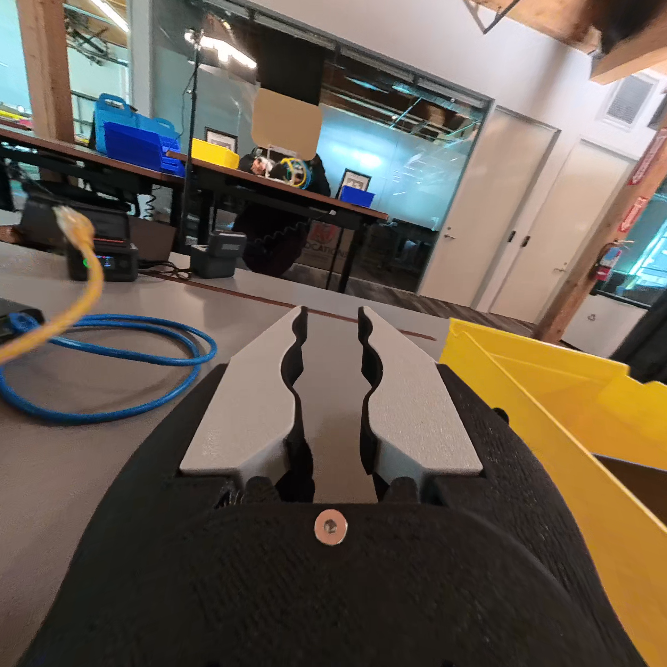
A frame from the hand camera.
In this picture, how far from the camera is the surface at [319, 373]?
~32.8 centimetres
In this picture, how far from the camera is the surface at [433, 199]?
~372.1 centimetres
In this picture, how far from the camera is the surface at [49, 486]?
~15.3 centimetres
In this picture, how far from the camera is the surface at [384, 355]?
~9.8 centimetres
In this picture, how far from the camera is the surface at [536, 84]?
~321.0 centimetres
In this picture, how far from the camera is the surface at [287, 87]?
~132.0 centimetres
